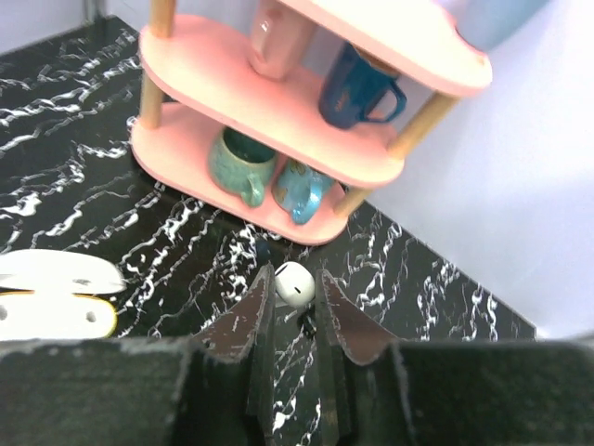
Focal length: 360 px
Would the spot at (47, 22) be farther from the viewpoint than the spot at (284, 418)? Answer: yes
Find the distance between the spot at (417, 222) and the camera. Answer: I'd estimate 74.0 cm.
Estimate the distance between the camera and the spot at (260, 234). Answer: The depth is 61.0 cm.
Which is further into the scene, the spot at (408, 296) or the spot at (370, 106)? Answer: The spot at (408, 296) sits farther back.
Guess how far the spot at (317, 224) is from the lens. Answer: 63.3 cm or so.
